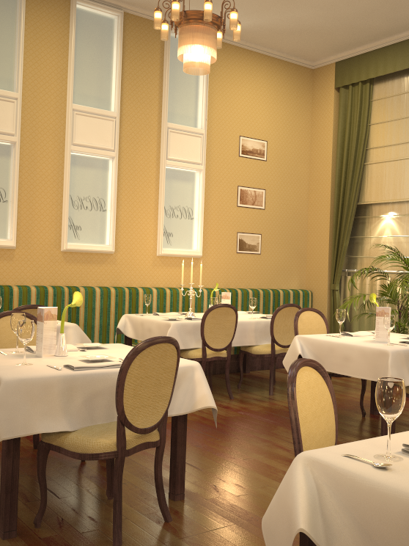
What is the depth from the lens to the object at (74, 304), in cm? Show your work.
Opposite edges: (77, 290), (58, 356)
Physical span across the view ≈ 38.9 cm
Apparent span = √((77 − 58)² + (356 − 290)²) = 69 px
Focal length ≈ 650 px
Depth = focal length × physical span ÷ apparent span = 650 × 38.9 ÷ 69 = 366.4 cm
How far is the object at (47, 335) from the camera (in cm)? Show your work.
Opposite edges: (47, 307), (45, 357)
Physical span across the view ≈ 28.6 cm
Apparent span = √((47 − 45)² + (357 − 307)²) = 50 px
Depth = focal length × physical span ÷ apparent span = 650 × 28.6 ÷ 50 = 371.8 cm
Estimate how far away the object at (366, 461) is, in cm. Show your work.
Opposite edges: (342, 454), (390, 466)
Physical span across the view ≈ 13.8 cm
Apparent span = √((390 − 342)² + (466 − 454)²) = 49 px
Depth = focal length × physical span ÷ apparent span = 650 × 13.8 ÷ 49 = 183.1 cm
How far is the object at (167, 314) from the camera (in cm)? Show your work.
Opposite edges: (151, 313), (182, 315)
Physical span across the view ≈ 34.8 cm
Apparent span = √((182 − 151)² + (315 − 313)²) = 31 px
Depth = focal length × physical span ÷ apparent span = 650 × 34.8 ÷ 31 = 729.7 cm
